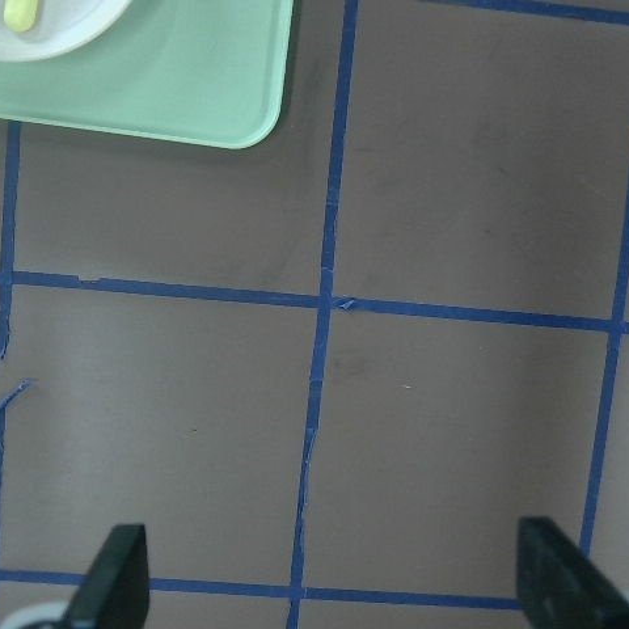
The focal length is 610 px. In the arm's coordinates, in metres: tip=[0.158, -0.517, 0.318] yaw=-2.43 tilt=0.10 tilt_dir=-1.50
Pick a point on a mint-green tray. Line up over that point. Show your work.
Mint-green tray: at (185, 71)
Going straight down, the gripper lands at: (279, 379)
Offset right in the image ≈ -0.064 m
Offset up in the image ≈ 0.233 m
Image right, in the arm's axes = (cos(yaw), sin(yaw)) = (cos(-2.43), sin(-2.43)) = (-0.757, -0.653)
Image up, in the arm's axes = (-sin(yaw), cos(yaw)) = (0.653, -0.757)
Move = offset right × image right + offset up × image up = -0.064 × (-0.757, -0.653) + 0.233 × (0.653, -0.757) = (0.201, -0.135) m
Target = tip + move = (0.158, -0.517) + (0.201, -0.135) = (0.359, -0.652) m
Distance to move = √(0.201² + (-0.135)²) = 0.242 m
Lined up to begin with (within 0.02 m)? 0.242 ≥ 0.02, so no
